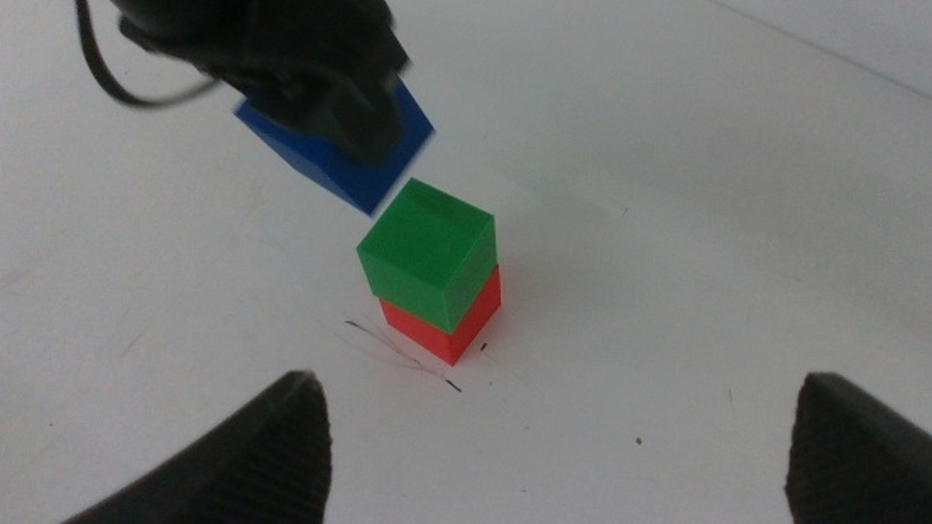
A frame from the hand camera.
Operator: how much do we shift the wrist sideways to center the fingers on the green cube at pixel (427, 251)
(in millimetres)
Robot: left: 54 millimetres
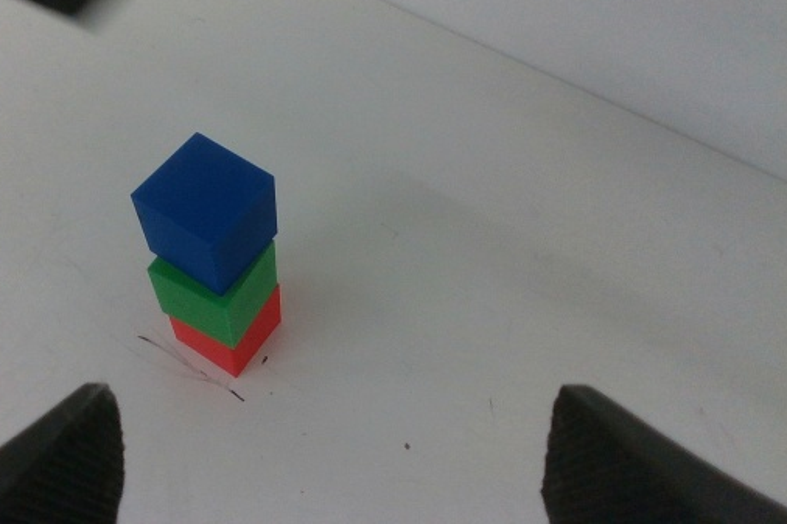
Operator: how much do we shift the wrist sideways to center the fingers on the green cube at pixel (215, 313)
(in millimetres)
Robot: left: 52 millimetres
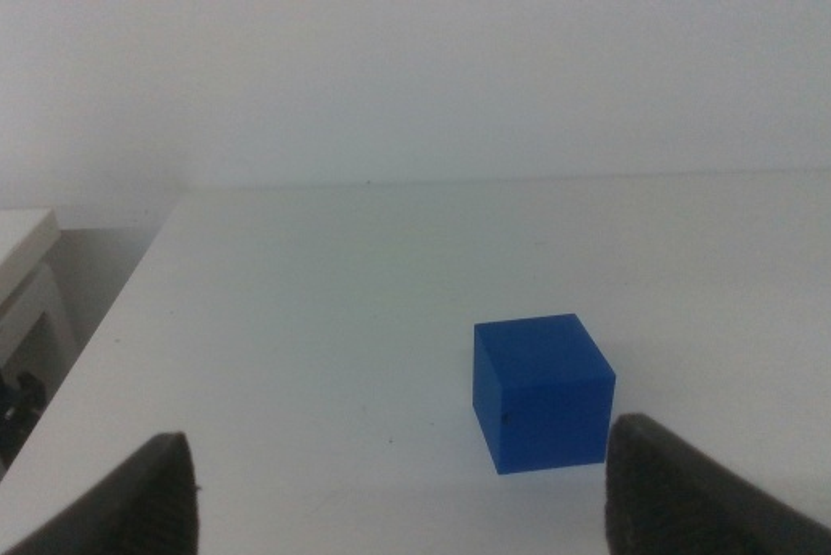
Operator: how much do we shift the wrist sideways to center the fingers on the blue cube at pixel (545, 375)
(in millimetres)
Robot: right: 65 millimetres
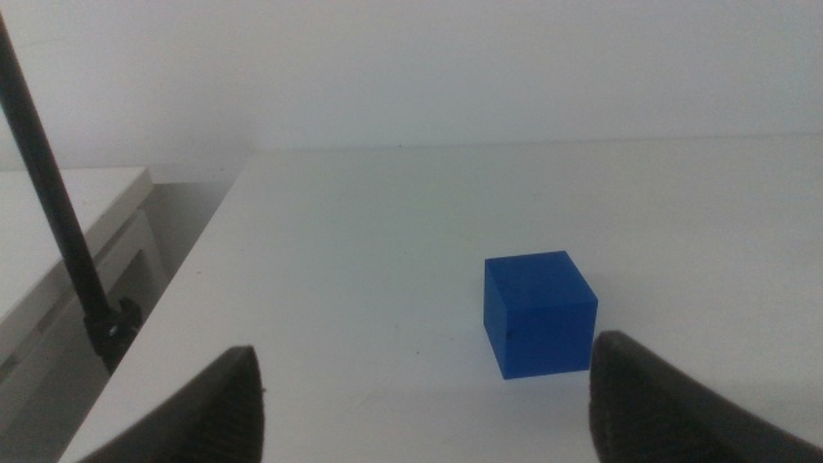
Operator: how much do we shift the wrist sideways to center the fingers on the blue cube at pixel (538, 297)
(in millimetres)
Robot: right: 64 millimetres
